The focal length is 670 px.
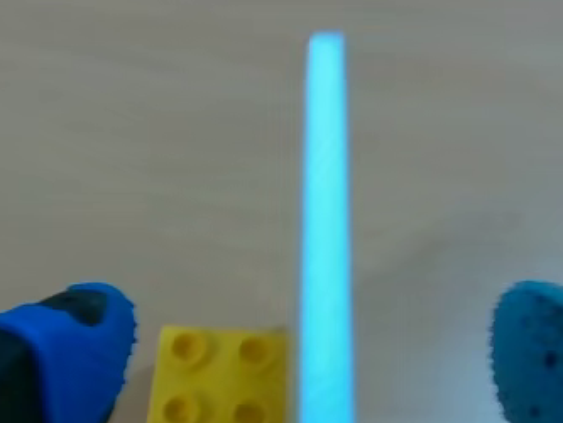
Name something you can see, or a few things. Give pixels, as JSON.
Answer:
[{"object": "thin white card", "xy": [327, 339]}, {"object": "upright card", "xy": [327, 202]}]

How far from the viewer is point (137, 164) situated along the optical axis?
8.41 inches

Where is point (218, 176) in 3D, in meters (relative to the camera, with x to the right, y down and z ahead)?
(-0.020, -0.011, 0.212)

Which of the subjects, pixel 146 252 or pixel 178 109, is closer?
pixel 146 252

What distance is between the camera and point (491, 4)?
0.877ft

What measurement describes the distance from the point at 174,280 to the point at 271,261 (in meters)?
0.029

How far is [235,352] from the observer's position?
14.3 cm

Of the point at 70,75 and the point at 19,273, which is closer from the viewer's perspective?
the point at 19,273

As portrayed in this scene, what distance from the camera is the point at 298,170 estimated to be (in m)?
0.216

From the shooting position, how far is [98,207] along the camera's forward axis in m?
0.203

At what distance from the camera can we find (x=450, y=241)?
0.665 feet

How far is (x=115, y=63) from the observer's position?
0.239 metres

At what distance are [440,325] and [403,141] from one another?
2.66 inches

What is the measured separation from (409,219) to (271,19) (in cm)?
9.9

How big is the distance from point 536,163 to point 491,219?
0.030 meters

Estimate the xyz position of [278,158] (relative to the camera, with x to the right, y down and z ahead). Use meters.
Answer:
(-0.001, -0.017, 0.218)

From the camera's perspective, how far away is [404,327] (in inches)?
7.28

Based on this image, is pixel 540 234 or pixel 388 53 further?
pixel 388 53
